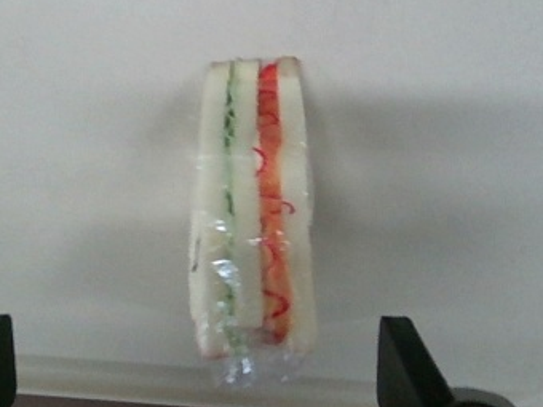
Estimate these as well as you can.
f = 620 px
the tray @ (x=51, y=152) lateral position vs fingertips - 93 millimetres to the left
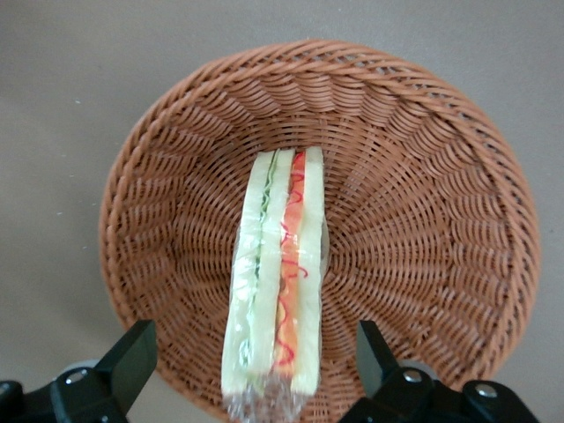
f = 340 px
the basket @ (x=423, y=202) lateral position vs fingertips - 114 millimetres to the right
